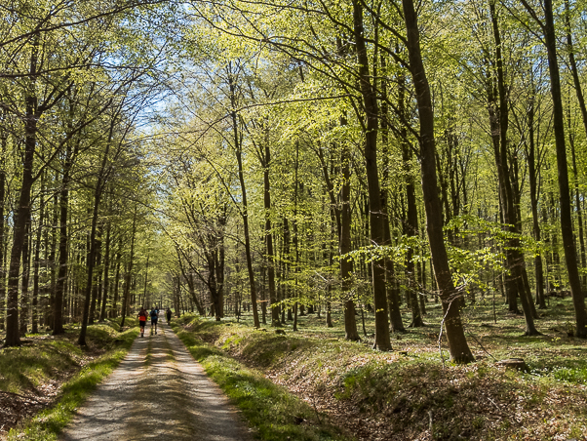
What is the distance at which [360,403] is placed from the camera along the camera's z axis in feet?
35.6

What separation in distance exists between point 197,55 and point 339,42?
4.52 m

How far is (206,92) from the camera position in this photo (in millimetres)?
25402

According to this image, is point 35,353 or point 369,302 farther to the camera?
point 369,302

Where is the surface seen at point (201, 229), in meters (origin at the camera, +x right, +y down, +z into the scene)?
(-6.27, 0.59, 31.24)

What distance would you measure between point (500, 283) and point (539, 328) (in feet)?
67.5

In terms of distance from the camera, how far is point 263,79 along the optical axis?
77.8ft

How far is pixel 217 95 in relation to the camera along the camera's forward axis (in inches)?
1015

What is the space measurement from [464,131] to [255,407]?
2578 centimetres

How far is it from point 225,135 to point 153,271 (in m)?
41.8

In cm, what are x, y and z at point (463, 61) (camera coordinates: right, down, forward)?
(639, -608, 1866)

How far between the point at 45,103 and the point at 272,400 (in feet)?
39.3

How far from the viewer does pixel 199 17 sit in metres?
10.2

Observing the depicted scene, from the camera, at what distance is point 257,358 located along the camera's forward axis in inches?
719

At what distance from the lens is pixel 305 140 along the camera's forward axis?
19.4 m

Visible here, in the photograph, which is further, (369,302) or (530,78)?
(530,78)

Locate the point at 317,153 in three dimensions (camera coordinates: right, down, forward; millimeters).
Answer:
(872, -2672, 18863)

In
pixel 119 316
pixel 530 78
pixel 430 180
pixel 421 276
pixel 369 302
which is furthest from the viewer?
pixel 119 316

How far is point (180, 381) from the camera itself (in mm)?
13789

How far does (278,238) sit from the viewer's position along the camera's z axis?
29989 millimetres

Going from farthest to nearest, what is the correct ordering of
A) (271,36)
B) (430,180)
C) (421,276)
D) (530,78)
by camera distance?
1. (421,276)
2. (530,78)
3. (271,36)
4. (430,180)

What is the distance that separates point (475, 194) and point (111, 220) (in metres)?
33.1
